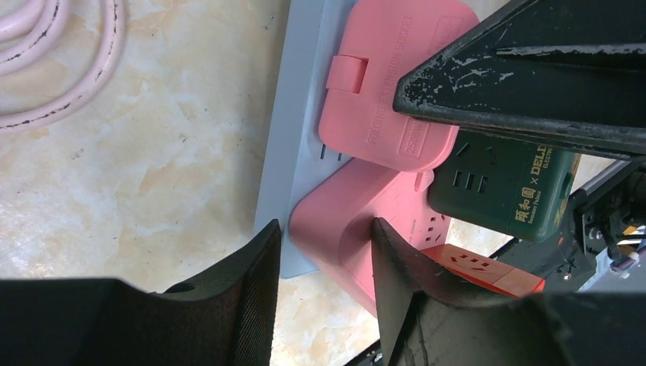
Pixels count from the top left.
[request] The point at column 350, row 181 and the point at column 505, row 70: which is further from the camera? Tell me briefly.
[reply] Looks like the point at column 350, row 181.
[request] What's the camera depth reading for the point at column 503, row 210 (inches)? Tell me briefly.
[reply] About 6 inches from the camera.
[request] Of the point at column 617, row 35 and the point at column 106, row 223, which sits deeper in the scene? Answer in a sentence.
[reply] The point at column 106, row 223 is further.
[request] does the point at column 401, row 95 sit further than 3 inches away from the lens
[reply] Yep
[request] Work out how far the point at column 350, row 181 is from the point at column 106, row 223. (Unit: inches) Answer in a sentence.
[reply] I'd say 5 inches.
